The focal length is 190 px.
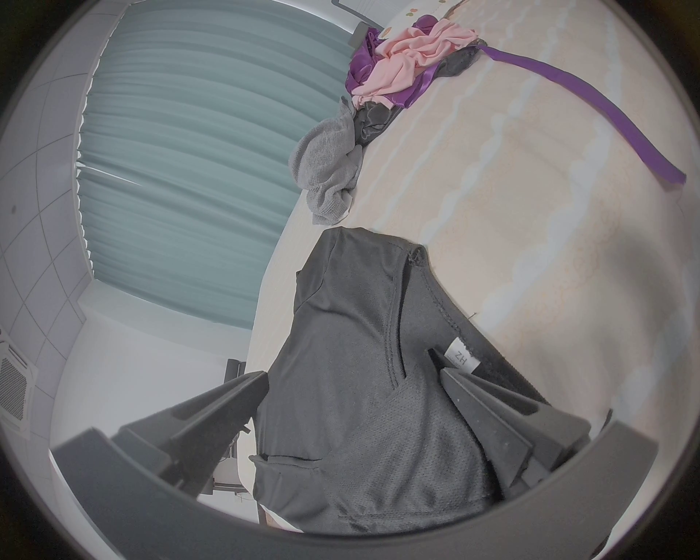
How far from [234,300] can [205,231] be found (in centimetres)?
97.9

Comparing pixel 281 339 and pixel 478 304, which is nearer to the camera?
pixel 478 304

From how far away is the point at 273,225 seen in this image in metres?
1.59

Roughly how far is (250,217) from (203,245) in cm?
60.4

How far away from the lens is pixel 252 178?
1287 millimetres

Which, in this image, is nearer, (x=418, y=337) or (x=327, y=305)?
(x=418, y=337)

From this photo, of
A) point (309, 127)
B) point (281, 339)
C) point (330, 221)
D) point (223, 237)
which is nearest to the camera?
point (330, 221)

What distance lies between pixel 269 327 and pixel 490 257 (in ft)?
2.09

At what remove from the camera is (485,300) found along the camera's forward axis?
9.1cm

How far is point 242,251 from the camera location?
1699 mm

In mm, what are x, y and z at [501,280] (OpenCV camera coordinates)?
(83, 0, 86)

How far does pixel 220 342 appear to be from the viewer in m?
2.12

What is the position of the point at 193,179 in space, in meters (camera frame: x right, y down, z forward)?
(-1.262, -0.809, 1.139)

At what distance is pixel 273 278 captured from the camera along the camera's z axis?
2.873ft

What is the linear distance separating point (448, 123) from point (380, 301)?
0.20 metres

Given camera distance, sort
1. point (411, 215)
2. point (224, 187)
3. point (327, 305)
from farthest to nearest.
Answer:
point (224, 187)
point (327, 305)
point (411, 215)

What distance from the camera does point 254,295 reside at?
213.0cm

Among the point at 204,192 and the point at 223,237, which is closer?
the point at 204,192

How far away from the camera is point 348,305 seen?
0.18 m

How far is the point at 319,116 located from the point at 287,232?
3.046ft

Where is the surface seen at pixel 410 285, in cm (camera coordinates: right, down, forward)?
(4.6, 0.4, 13.9)

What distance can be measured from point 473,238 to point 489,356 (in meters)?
0.07

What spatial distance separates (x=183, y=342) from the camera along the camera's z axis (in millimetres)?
1815
